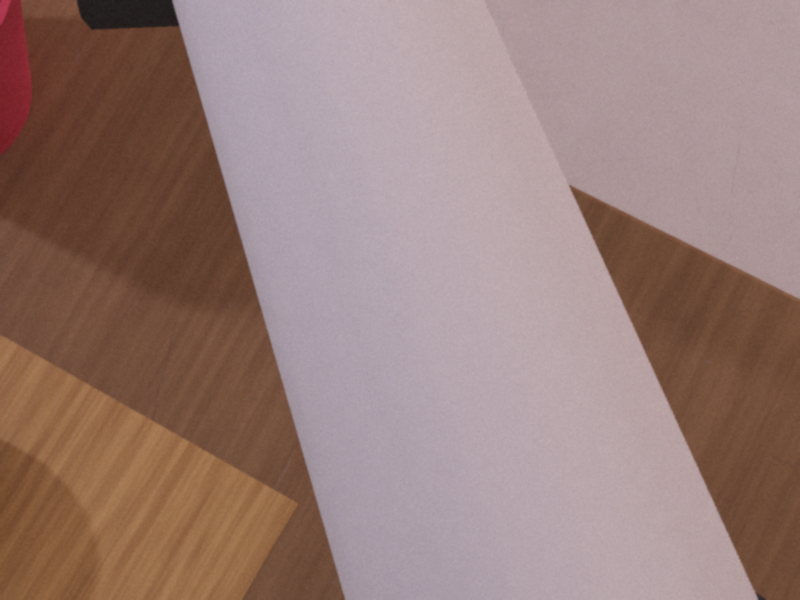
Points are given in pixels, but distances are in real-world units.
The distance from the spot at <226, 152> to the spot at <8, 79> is 9.2 in.
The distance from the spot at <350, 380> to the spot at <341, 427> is 0.4 in.
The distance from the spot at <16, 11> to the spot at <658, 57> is 40.7 in.
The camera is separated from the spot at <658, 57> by 67.2 in.
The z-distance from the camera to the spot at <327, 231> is 19.3 in.
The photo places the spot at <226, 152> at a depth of 21.6 in.
